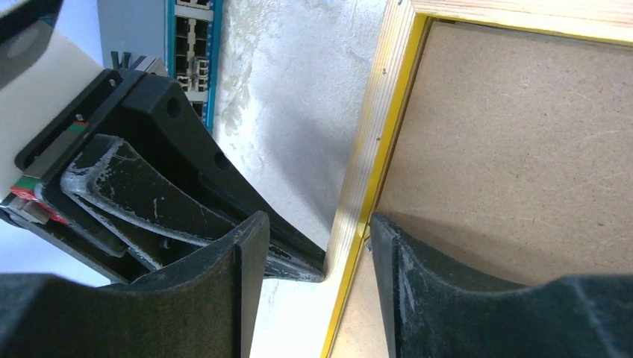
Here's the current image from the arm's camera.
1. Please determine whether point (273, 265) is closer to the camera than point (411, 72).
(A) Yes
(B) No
B
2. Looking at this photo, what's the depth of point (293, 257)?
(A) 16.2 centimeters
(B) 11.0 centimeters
A
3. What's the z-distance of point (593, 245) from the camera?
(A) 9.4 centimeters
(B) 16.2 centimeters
A
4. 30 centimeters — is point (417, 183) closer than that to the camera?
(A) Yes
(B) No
A
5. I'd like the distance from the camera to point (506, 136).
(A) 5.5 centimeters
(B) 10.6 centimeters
B
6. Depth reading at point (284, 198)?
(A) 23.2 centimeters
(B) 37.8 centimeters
A
